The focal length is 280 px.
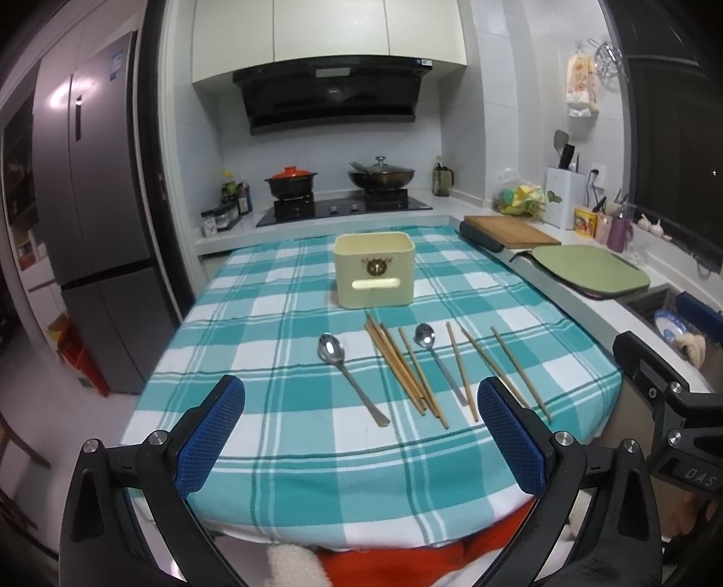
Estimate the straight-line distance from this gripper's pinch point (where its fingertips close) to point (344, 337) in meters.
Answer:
0.372

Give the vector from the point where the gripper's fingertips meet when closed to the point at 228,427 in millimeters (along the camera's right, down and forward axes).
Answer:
(-51, 16, -39)

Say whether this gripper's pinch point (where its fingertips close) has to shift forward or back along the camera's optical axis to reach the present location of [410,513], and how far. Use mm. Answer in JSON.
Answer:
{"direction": "forward", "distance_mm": 92}

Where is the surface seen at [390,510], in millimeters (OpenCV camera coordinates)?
(32, 220, 228)

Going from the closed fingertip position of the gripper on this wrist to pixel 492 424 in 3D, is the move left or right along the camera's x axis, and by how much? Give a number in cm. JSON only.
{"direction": "right", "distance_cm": 5.2}

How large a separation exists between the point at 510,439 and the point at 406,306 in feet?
1.657

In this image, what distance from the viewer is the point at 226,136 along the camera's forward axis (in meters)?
1.227

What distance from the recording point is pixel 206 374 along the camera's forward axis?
419 mm

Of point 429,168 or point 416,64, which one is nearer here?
point 416,64

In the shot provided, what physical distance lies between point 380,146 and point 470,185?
0.551 metres

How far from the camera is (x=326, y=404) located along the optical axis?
367 mm

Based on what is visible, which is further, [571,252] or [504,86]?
[504,86]

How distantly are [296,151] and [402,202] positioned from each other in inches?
25.91

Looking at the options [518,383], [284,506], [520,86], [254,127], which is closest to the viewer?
[284,506]

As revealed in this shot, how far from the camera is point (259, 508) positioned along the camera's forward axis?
0.742 feet

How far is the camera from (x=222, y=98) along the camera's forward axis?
43.54 inches

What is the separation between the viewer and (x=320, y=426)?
0.332 meters

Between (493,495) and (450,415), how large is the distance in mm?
127

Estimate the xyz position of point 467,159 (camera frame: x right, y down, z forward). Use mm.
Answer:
(536, -689, 1176)

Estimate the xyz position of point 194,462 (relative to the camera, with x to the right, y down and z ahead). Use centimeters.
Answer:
(-5.0, 5.0, 6.3)

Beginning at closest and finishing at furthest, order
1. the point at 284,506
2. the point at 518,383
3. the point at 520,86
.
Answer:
1. the point at 284,506
2. the point at 518,383
3. the point at 520,86

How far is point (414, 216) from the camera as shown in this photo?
3.395 feet

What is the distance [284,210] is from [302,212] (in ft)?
0.270

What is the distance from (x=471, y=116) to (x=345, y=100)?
2.022 feet

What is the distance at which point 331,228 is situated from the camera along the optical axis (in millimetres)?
1015

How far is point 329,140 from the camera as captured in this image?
1.341 m

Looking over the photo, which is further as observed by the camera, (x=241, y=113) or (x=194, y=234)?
(x=241, y=113)
